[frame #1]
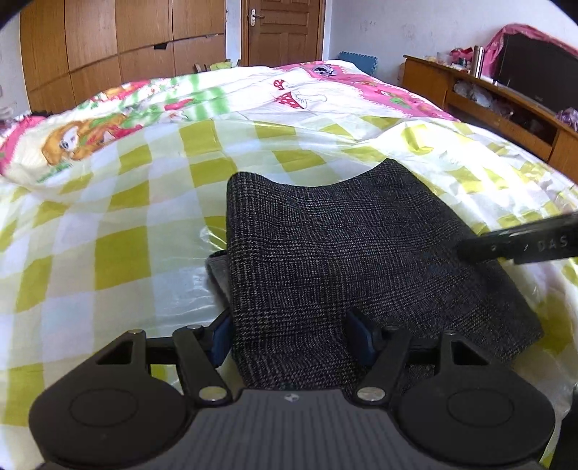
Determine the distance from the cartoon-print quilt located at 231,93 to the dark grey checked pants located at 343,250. About 54.6 cm apart.
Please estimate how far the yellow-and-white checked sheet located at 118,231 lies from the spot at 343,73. They're about 113.4 cm apart.
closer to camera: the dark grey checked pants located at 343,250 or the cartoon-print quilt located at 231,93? I'd say the dark grey checked pants.
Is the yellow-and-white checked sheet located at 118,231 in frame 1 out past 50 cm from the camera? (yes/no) no
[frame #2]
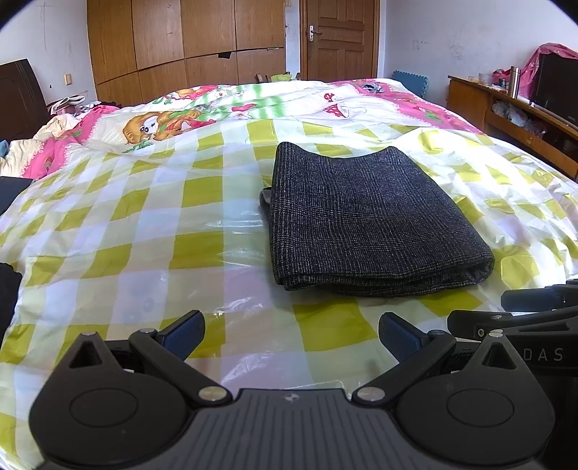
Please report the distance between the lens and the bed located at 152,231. That's 28.5 cm.
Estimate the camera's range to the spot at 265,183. The spot at 265,183 sits about 35.6 cm away.
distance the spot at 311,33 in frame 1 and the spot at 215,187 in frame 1 Somewhere around 290.0 cm.
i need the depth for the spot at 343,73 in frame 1 The camera is 97.6 cm from the spot at 343,73 in frame 1.
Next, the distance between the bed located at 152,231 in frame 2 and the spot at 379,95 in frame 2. 113.7 cm
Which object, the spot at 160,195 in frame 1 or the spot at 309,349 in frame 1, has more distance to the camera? Farther: the spot at 160,195 in frame 1
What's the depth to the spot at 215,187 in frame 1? I'd say 27.9 cm.
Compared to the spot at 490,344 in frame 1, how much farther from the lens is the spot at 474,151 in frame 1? 24.0 cm, approximately.
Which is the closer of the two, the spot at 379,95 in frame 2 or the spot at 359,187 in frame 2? That would be the spot at 359,187 in frame 2.
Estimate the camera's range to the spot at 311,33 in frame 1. It's roughly 214.8 cm from the lens.
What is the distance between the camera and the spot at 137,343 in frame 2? Maybe 7.8 cm.
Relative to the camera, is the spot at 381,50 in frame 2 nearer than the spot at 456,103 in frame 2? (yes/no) no
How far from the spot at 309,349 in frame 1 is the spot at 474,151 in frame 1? It comes to 45.6 cm.
